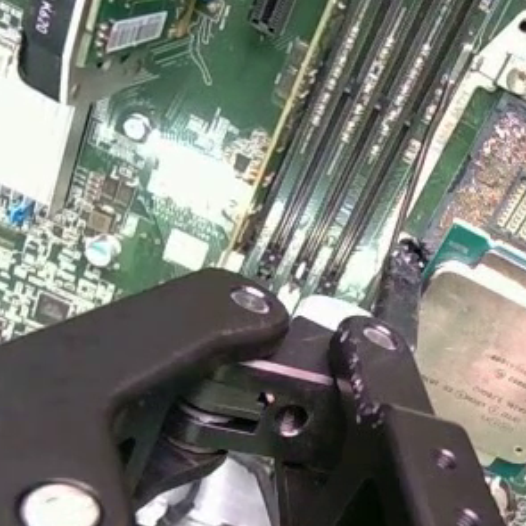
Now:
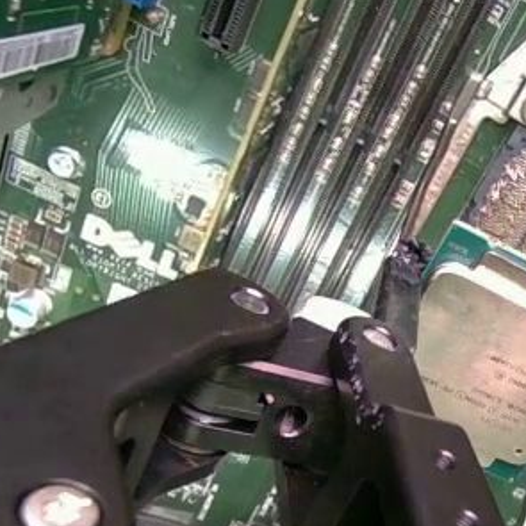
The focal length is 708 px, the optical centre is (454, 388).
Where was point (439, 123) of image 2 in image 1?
[440, 91]
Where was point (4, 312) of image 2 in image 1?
[81, 254]
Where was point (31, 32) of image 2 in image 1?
[136, 16]
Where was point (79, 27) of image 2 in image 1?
[164, 14]
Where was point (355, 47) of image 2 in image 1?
[373, 30]
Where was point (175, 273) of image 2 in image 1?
[223, 221]
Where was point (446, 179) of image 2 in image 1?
[447, 137]
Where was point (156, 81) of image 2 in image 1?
[212, 59]
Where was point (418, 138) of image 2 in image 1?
[423, 104]
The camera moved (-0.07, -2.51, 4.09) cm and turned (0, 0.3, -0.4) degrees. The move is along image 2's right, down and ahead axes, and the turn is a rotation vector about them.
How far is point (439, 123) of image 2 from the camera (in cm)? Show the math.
Match in image 1: (440, 91)
Lens distortion: small
Without the rotation = (440, 91) rotated by (0, -0.3, 0.4) degrees = (438, 91)
Disparity in y = 91 - 123 = -32 px
Pixels from centre = 91 - 388 = -297 px
Depth = (focal length · move down - pixels from centre · move ahead) / disparity = (708 · (-2.51) - (-297) · 4.09) / (-32) = (-1777.08 - (-1214.73)) / (-32) = -562.35 / (-32) = 17.6 cm
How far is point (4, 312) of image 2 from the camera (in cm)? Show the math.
Match in image 1: (81, 254)
Lens distortion: too large to triangulate
Depth ≈ 20.0 cm
